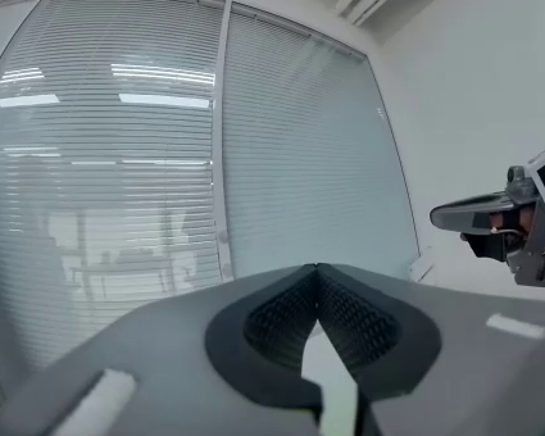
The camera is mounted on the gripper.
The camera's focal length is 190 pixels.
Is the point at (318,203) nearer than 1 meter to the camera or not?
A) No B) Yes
B)
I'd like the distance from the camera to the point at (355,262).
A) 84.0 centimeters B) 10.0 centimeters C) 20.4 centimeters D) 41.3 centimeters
A)
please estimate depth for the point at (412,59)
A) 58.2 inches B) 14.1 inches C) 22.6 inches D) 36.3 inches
D)
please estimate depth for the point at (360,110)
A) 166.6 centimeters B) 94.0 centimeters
B)
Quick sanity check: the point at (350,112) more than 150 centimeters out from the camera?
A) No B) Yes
A)
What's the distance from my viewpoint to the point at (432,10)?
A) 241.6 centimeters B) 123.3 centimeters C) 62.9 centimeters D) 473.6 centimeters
C)
